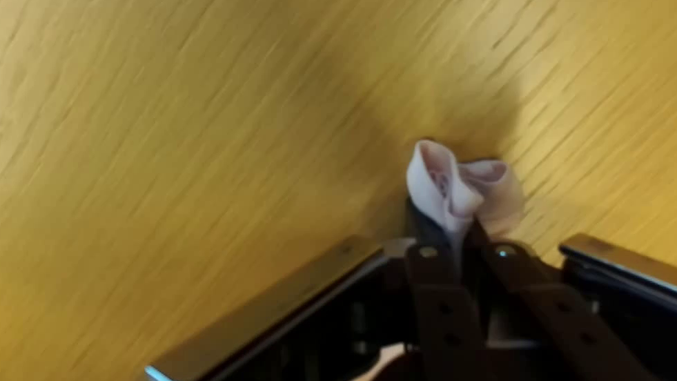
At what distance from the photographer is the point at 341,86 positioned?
154mm

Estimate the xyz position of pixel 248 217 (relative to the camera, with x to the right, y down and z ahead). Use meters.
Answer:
(-0.030, 0.009, 0.172)

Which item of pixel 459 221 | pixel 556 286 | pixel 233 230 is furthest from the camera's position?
pixel 233 230

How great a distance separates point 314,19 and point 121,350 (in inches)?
5.59

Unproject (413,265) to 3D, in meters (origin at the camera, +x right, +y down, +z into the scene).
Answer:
(0.018, 0.018, 0.123)

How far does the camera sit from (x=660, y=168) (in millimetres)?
165

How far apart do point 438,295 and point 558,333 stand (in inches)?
0.91

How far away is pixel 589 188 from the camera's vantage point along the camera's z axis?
0.550ft

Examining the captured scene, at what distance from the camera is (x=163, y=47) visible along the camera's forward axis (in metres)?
0.149

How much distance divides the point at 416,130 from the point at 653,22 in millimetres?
76

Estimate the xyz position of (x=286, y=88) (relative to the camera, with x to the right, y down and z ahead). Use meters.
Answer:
(-0.016, -0.031, 0.154)

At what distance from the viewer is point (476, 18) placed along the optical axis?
0.481 feet

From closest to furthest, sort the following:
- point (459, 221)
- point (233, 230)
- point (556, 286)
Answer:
point (556, 286) < point (459, 221) < point (233, 230)

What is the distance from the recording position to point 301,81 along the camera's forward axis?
15.3cm

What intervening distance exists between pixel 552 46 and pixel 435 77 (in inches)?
1.41

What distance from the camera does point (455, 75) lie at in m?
0.153

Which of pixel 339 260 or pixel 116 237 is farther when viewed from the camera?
pixel 116 237

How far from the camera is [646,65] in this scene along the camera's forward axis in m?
0.151

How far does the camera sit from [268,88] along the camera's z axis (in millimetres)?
154

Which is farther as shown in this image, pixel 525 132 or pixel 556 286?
pixel 525 132

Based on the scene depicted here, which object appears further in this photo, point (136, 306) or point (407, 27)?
point (136, 306)

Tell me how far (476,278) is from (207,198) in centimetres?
9.0
